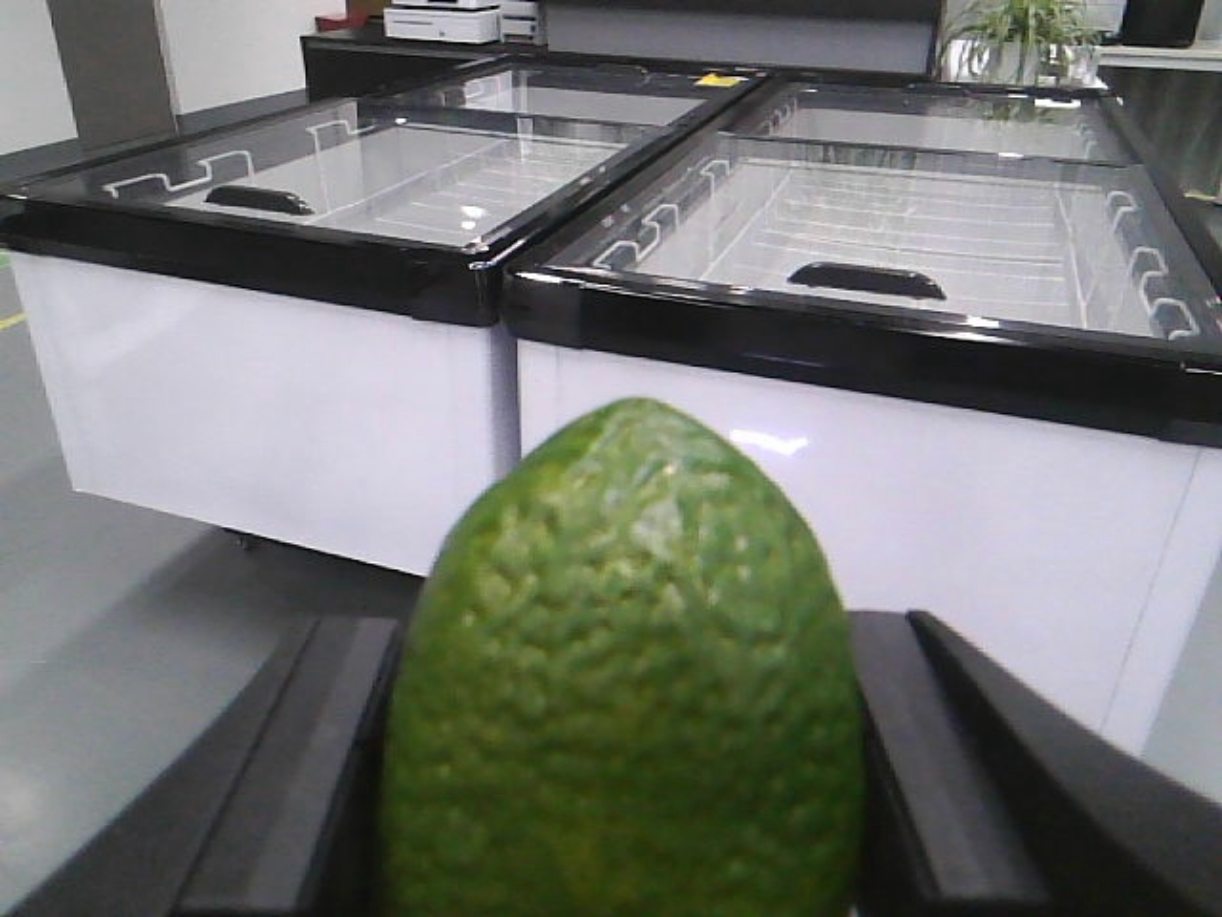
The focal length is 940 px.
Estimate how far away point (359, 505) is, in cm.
136.1
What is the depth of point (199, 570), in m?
1.954
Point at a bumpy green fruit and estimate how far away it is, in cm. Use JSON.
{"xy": [621, 677], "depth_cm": 9.0}
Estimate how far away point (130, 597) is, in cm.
187.6
